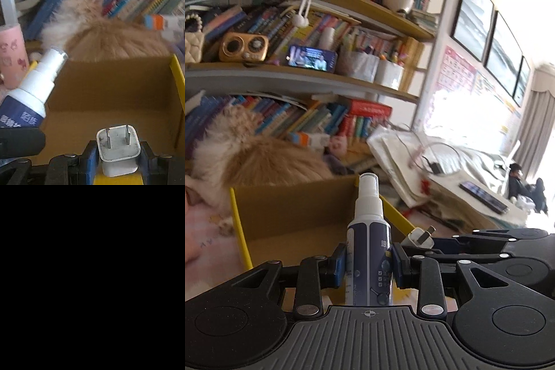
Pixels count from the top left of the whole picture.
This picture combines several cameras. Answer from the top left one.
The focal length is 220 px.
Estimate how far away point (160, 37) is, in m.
0.482
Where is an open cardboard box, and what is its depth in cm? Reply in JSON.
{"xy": [124, 86], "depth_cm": 38.0}
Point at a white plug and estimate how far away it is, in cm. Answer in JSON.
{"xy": [119, 148], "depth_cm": 12.5}
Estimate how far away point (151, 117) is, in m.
0.397
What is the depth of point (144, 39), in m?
0.467
